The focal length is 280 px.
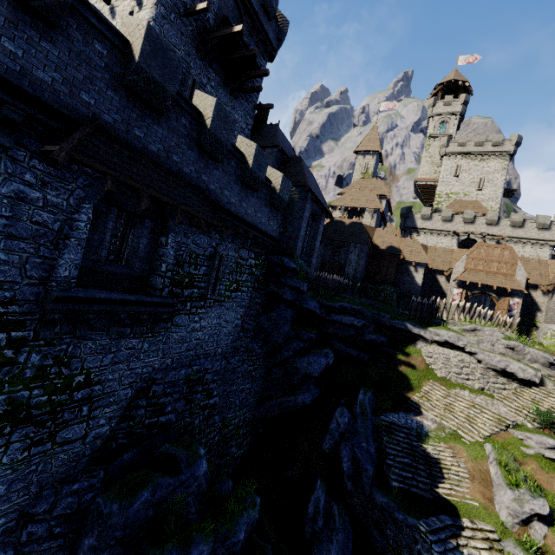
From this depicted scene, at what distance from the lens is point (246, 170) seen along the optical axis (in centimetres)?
1296

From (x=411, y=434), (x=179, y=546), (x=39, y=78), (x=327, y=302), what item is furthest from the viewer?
(x=327, y=302)

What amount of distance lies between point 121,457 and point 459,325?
25.7 metres

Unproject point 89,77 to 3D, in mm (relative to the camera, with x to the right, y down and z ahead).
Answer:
(-4776, -5084, 7059)

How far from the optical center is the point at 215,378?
14203 mm

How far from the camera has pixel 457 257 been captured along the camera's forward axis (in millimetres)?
34094

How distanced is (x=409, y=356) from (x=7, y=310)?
83.0 feet

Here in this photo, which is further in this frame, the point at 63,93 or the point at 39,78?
the point at 63,93

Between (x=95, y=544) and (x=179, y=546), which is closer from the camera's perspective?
(x=95, y=544)

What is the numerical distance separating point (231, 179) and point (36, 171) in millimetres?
7157

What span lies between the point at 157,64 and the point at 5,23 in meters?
3.30

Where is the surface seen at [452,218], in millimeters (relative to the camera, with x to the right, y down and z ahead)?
(28119, -9559, 44656)

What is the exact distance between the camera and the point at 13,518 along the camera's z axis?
7.74 m

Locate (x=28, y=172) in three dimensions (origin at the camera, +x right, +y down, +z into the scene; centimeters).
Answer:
(-598, -253, 665)

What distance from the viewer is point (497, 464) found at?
15.0 metres

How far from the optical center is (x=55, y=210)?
287 inches

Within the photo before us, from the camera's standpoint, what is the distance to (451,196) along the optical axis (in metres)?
49.9

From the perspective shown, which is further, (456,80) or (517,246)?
(456,80)

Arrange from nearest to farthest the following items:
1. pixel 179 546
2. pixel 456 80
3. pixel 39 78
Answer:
pixel 39 78
pixel 179 546
pixel 456 80

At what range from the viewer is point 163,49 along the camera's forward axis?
809cm

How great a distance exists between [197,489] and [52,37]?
50.2ft

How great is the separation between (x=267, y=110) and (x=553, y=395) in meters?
31.4

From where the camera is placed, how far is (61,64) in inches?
256
